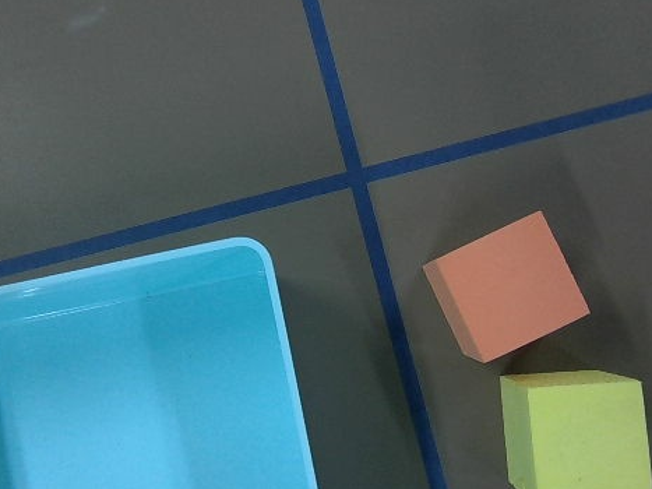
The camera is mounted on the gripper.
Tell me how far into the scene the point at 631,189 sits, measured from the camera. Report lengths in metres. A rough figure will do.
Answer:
0.41
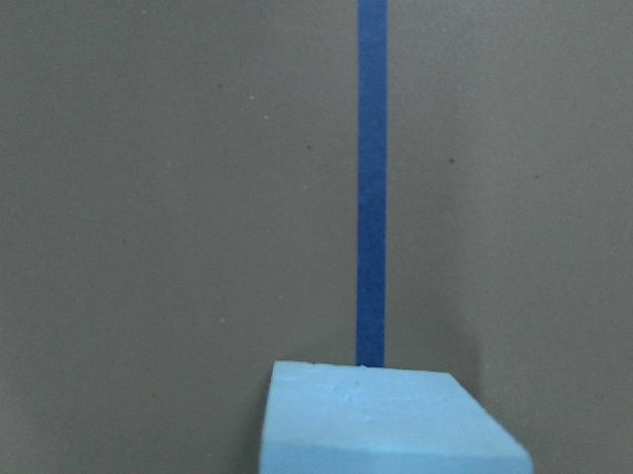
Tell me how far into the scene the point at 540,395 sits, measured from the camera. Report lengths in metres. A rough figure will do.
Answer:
0.16
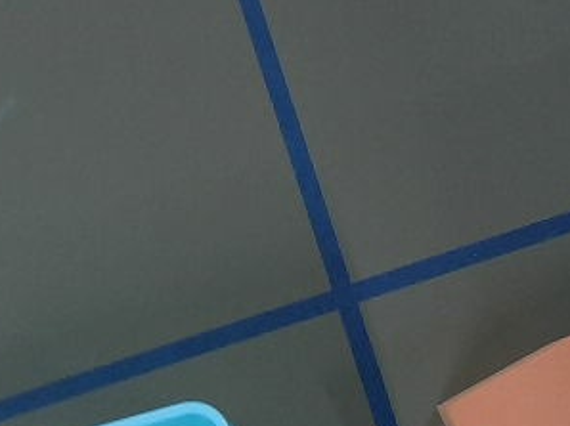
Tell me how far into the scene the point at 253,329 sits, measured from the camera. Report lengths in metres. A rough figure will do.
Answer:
0.44
